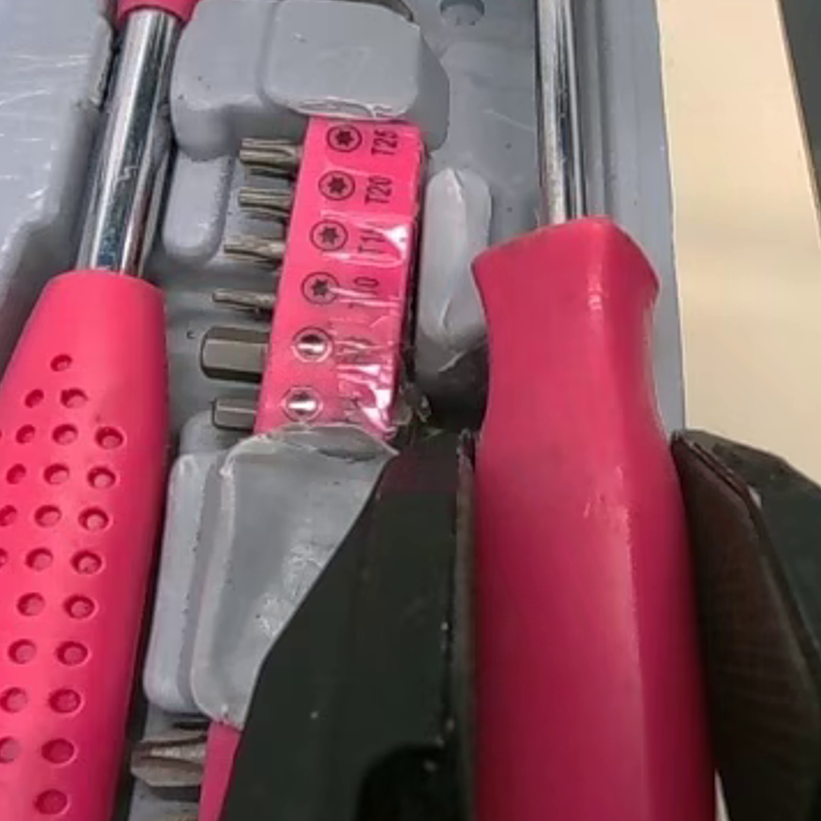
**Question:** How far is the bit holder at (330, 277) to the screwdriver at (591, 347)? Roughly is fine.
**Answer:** Close to 4 centimetres.

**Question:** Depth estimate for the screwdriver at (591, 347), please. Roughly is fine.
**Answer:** Its depth is about 9 centimetres.

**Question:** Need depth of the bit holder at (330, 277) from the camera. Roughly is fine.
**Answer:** 12 centimetres, roughly.

